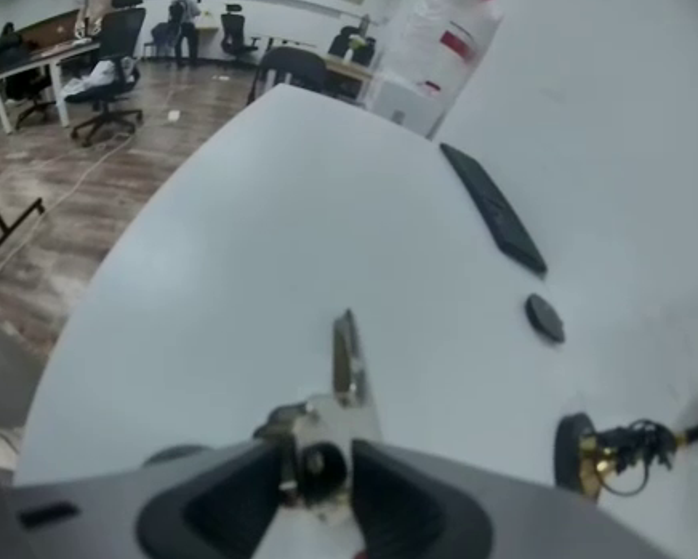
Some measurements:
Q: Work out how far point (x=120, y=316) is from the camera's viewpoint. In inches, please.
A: 4.4 in
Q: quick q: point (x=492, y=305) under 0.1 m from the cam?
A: no
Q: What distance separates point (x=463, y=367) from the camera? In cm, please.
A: 20.5 cm
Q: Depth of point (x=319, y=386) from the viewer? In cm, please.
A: 14.2 cm
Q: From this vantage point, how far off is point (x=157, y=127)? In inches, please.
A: 67.4 in
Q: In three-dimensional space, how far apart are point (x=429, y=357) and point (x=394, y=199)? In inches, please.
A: 8.8 in
